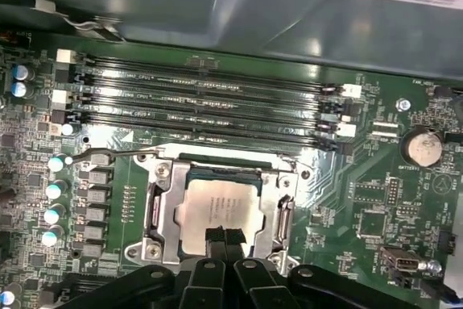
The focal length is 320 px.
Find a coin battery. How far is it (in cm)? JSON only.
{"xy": [420, 148], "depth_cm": 18.2}
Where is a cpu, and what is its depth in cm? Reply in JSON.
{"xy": [218, 206], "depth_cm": 17.7}
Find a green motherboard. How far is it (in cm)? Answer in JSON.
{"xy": [20, 187], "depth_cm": 18.0}
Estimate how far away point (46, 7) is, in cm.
13.2
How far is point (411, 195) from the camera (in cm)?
19.1
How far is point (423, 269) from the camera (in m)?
0.18
